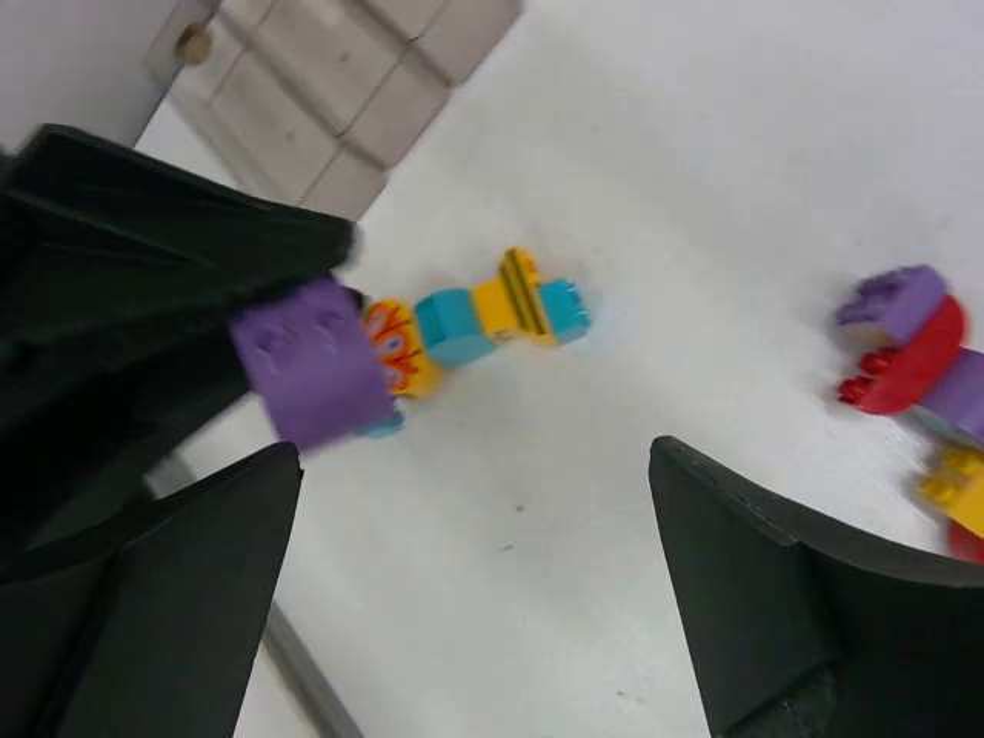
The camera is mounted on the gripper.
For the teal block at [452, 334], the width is 4 centimeters.
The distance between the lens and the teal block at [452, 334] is 36 centimeters.
